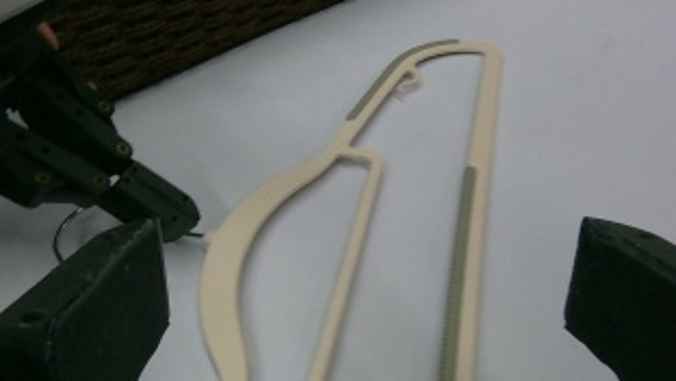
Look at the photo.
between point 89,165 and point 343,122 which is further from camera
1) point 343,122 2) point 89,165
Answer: 1)
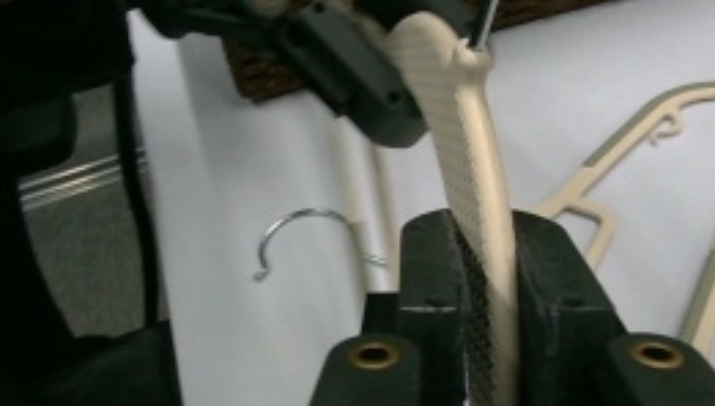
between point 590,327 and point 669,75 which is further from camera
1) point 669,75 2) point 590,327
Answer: 1)
